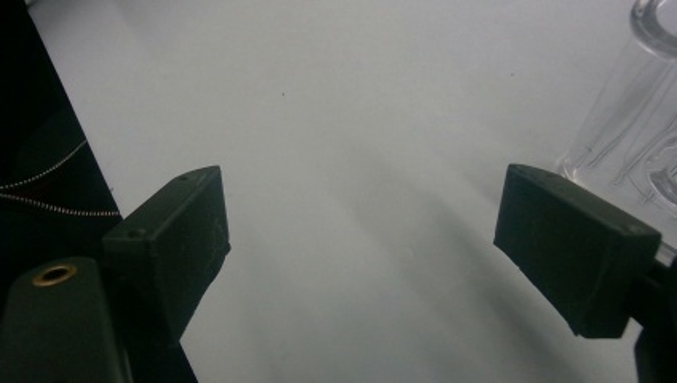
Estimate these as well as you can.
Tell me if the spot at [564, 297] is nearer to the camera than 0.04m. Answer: No
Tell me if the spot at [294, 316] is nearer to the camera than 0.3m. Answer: Yes
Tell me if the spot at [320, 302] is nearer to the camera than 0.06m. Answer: No
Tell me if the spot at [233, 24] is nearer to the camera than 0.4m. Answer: Yes
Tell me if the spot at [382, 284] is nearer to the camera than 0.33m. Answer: Yes
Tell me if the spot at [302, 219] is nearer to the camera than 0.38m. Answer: Yes
